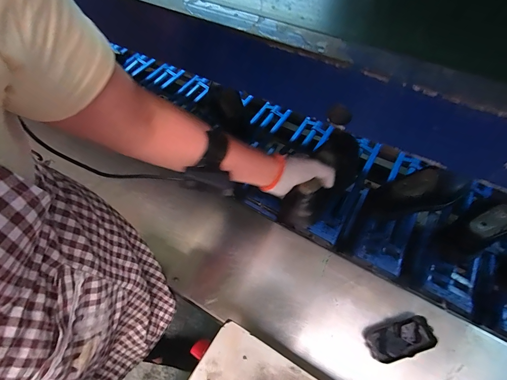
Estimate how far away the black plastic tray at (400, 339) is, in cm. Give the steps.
Edge pixels: (370, 352), (431, 326)
Actual size: about 11.2 cm
Size in pixels = sqrt((431 - 370)^2 + (352 - 326)^2) = 66 px
Focal length: about 290 px
Depth = focal length * actual size / size in pixels = 290 * 11.2 / 66 = 49.2 cm
